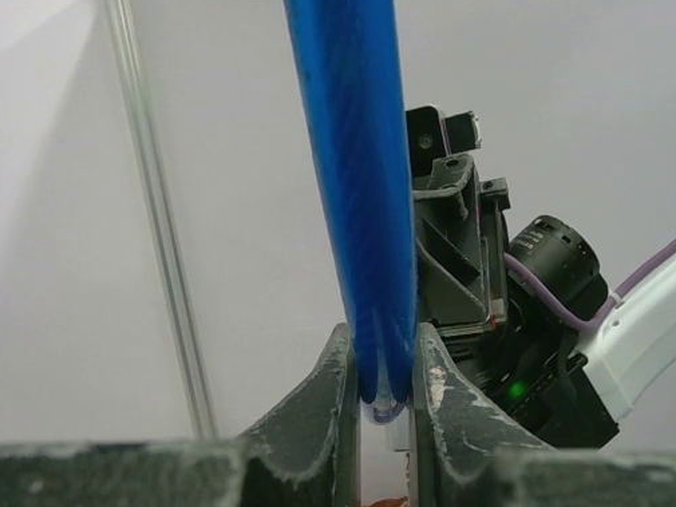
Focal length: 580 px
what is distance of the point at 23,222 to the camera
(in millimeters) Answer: 800 mm, roughly.
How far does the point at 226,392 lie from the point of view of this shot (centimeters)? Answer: Its depth is about 99.9 cm.
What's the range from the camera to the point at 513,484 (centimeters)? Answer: About 3.7 cm.
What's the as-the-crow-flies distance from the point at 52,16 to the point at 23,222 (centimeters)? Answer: That's roughly 31.6 cm.
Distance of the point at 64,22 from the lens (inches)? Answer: It's 35.6 in away.
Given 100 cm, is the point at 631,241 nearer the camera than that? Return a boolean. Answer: True
